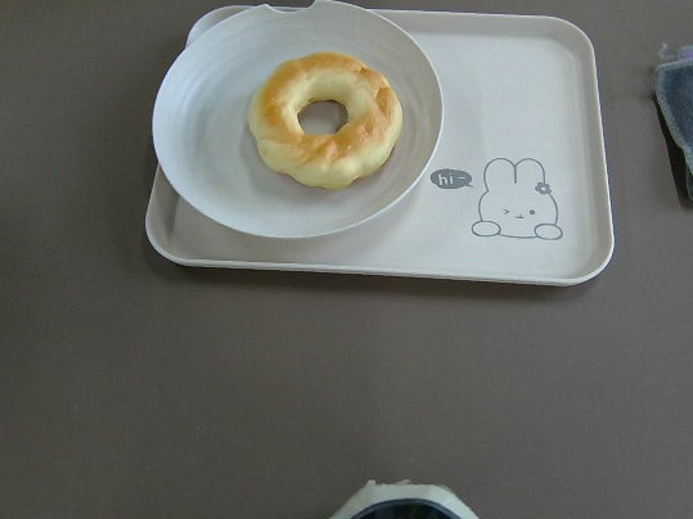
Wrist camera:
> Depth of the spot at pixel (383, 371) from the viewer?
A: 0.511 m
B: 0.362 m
B: 0.362 m
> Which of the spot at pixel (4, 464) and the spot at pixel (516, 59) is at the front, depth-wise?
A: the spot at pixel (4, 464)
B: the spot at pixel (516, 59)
A: the spot at pixel (4, 464)
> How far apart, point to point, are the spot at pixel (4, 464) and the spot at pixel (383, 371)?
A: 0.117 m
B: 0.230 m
B: 0.230 m
